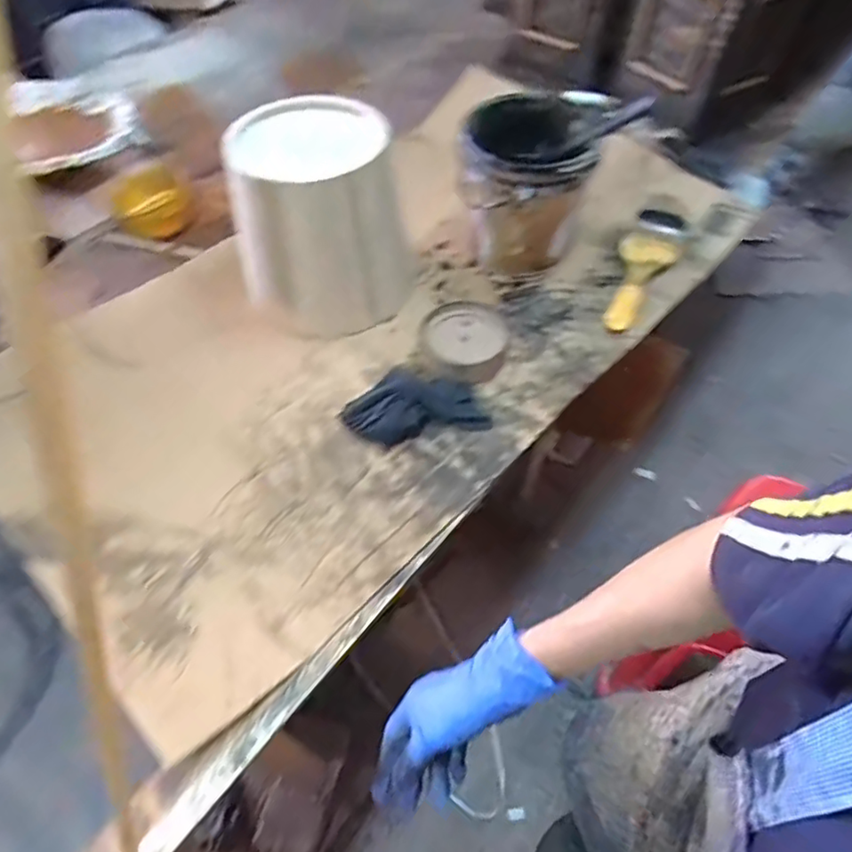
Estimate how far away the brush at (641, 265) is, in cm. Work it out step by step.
Opposite edges: (679, 215), (603, 325)
Real span across the view ≈ 18.4 cm
Span in pixels = sqrt((679 - 603)^2 + (325 - 215)^2) = 134 px
Focal length ≈ 590 px
Depth = focal length * real span / span in pixels = 590 * 18.4 / 134 = 81.0 cm
